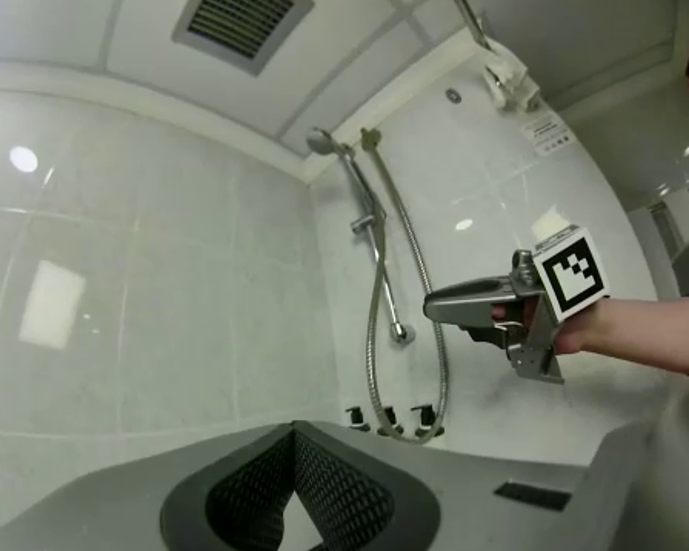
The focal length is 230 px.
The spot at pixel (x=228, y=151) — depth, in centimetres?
66.3
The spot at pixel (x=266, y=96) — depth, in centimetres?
61.1
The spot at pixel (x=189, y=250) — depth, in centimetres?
45.2
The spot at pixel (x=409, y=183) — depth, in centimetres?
64.1
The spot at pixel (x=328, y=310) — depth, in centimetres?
73.8
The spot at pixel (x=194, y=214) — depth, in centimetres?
49.3
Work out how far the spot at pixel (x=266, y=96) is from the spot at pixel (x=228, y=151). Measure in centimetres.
21.3
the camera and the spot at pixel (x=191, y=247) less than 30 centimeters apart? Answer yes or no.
no
